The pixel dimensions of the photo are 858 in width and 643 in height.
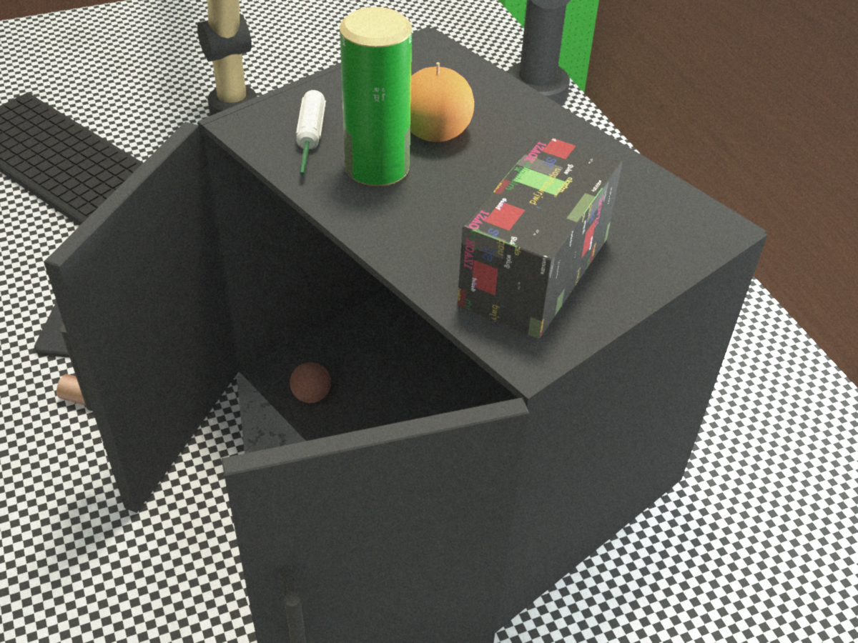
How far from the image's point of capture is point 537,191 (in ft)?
2.294

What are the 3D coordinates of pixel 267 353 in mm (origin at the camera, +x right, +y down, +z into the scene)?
(-178, 35, 1113)

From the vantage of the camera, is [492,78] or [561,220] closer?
[561,220]

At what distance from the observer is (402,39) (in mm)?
731

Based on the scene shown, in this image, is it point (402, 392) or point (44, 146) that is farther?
point (44, 146)

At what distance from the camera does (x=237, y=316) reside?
41.14 inches

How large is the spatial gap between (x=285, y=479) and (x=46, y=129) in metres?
0.941

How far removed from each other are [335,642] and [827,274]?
2.030m

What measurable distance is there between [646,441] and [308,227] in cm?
40.6

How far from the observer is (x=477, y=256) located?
2.237 feet

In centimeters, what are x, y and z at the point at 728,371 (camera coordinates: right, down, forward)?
(33.4, 5.6, 112.8)

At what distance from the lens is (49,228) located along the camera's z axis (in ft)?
4.151

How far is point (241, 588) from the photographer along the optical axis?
0.922m

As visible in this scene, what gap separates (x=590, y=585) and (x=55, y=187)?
0.840m

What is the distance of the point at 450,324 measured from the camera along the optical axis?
0.712 metres

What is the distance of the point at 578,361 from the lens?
689mm

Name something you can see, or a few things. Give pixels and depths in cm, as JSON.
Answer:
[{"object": "box", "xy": [537, 234], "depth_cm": 66.7}, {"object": "can", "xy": [376, 95], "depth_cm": 75.3}]

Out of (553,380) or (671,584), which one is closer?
(553,380)
